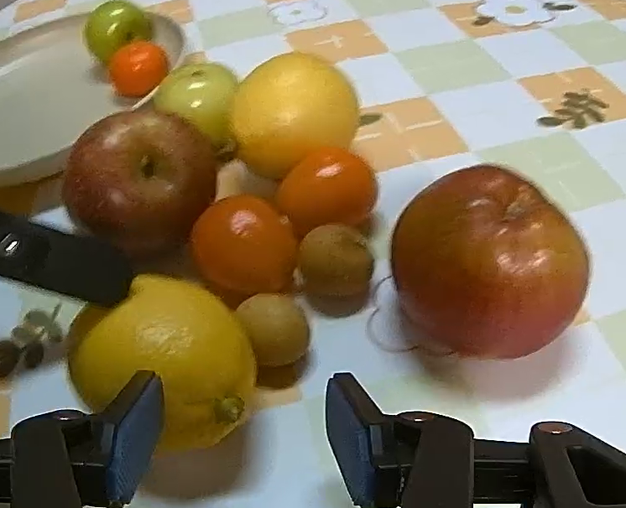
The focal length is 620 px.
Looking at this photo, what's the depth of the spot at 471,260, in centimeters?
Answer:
Somewhere near 18.5 centimeters.
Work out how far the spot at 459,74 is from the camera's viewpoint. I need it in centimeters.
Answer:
Depth: 34.8 centimeters.
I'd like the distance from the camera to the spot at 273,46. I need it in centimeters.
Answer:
39.5 centimeters.
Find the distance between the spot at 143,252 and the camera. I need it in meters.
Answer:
I'd estimate 0.247 meters.
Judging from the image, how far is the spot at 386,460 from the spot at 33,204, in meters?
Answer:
Approximately 0.268 meters.
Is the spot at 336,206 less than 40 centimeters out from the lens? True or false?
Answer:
true
